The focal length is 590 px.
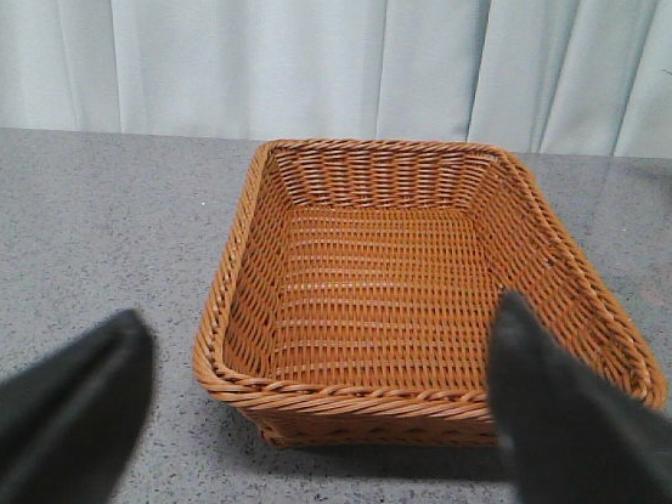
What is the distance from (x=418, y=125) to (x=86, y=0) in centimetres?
40.5

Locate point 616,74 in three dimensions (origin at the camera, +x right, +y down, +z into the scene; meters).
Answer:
(0.335, -0.212, 0.708)

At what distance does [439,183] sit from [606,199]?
206 millimetres

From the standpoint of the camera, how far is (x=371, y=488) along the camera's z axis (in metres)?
0.322

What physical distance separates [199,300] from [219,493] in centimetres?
16.8

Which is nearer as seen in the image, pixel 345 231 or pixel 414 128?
pixel 345 231

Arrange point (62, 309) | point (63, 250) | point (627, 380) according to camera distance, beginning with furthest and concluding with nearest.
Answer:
1. point (63, 250)
2. point (62, 309)
3. point (627, 380)

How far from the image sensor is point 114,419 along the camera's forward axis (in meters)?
0.093

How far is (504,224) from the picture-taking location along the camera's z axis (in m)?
0.501

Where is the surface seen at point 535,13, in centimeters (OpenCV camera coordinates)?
(22.3, -26.6, 65.9)

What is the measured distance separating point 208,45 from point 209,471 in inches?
20.08

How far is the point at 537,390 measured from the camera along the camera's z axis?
0.095 metres

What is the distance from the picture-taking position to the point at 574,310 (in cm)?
38.5

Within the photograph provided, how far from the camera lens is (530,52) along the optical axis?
682 mm

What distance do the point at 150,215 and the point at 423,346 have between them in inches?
11.77

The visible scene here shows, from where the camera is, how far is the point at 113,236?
0.526 m

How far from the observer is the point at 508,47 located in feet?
2.217

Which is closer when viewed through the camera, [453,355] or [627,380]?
[627,380]

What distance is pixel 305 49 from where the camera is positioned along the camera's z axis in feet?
2.252

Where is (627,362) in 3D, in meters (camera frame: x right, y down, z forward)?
(0.156, 0.059, 0.325)

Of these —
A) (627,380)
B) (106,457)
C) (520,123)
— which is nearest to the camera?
(106,457)

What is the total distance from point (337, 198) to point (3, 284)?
28.9 centimetres

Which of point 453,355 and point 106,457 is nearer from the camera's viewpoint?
point 106,457
